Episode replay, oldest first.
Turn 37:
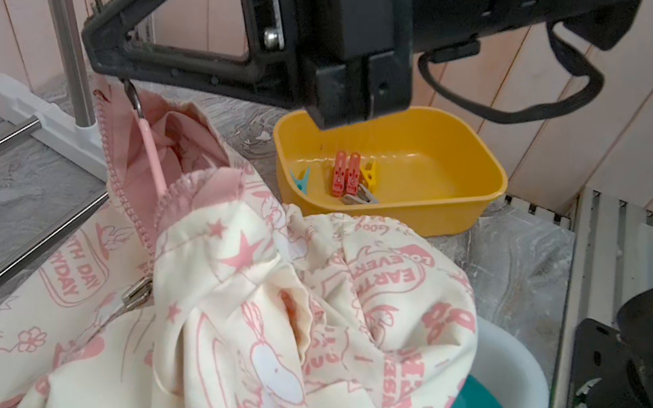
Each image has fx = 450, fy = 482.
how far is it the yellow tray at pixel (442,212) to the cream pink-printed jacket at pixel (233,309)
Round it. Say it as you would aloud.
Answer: Thirty-eight centimetres.
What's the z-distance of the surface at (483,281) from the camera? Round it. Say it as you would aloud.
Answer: Fifty-one centimetres.
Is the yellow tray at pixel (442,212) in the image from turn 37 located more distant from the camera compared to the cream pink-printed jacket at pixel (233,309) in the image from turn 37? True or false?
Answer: True.
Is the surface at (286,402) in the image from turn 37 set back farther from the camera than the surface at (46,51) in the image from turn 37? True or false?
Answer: False.
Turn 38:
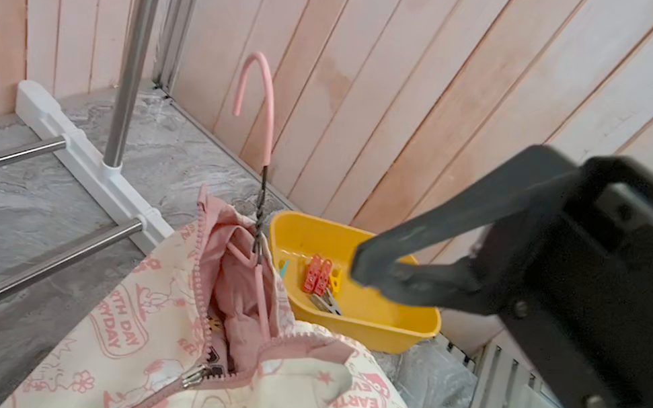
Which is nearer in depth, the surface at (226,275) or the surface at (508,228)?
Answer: The surface at (508,228).
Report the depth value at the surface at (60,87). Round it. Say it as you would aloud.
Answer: Sixty-five centimetres.
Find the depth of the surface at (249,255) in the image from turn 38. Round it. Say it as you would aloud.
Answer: Thirty-one centimetres.
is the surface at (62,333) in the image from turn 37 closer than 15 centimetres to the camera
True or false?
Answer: False.
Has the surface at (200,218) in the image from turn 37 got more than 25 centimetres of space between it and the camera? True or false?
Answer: False.
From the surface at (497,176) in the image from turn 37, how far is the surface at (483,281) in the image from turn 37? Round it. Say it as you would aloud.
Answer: Eleven centimetres.
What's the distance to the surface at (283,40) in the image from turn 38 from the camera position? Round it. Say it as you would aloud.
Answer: Seventy-four centimetres.
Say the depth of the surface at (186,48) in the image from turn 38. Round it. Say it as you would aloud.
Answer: Eighty-one centimetres.
